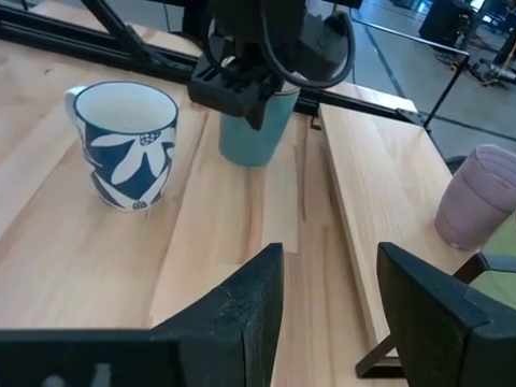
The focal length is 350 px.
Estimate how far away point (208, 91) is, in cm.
29.0
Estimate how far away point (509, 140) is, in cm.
301.0
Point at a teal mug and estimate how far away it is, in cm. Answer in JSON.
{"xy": [247, 145], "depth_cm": 43.5}
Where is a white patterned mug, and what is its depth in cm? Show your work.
Position in the image: (122, 112)
Endpoints: (121, 82), (121, 209)
Size in pixels = 209 - 82 = 127 px
True size: about 12.5 cm
Distance from the camera = focal length * true size / size in pixels = 350 * 12.5 / 127 = 34.4 cm
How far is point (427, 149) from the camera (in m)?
0.561
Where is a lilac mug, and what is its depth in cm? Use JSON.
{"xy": [499, 183], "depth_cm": 33.2}
